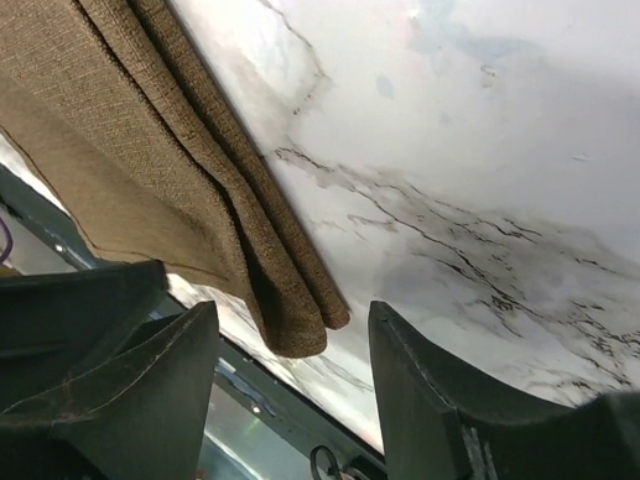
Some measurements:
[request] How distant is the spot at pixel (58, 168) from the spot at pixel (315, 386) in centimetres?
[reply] 17.5
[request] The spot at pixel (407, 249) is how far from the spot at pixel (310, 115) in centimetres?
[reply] 4.3
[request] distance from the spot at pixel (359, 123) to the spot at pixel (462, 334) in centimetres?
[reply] 7.1
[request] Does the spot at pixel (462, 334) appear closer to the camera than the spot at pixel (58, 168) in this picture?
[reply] Yes
